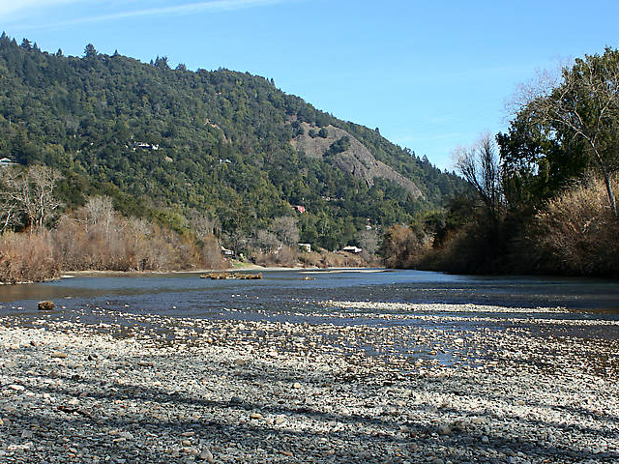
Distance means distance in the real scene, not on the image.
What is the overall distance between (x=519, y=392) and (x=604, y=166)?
35.4 m

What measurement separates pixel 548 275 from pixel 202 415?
47.3 meters

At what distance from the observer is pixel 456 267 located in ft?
228

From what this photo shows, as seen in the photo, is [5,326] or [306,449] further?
[5,326]

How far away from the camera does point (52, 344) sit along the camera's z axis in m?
12.5

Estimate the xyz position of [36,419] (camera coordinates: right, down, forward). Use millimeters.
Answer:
(-3132, 2146, 6811)

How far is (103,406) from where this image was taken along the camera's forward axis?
7.40 metres

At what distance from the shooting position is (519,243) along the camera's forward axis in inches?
2146

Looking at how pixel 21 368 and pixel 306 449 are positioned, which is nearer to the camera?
pixel 306 449

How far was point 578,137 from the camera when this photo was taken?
1847 inches

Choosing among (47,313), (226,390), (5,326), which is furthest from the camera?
(47,313)

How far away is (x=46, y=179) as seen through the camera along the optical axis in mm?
77638

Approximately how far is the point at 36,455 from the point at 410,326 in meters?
11.7

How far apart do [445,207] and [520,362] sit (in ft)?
224

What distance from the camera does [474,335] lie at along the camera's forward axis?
1388cm

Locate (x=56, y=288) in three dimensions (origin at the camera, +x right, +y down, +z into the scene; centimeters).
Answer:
(-1499, 336, 3521)

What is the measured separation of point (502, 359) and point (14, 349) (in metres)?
9.33

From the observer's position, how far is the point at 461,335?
13.9 metres

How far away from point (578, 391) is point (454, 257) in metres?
63.4

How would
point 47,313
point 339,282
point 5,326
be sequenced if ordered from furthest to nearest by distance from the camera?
point 339,282, point 47,313, point 5,326

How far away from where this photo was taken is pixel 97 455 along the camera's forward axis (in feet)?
18.4

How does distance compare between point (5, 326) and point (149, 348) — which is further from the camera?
point (5, 326)

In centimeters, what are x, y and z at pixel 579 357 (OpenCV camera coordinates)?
(493, 229, 1078)
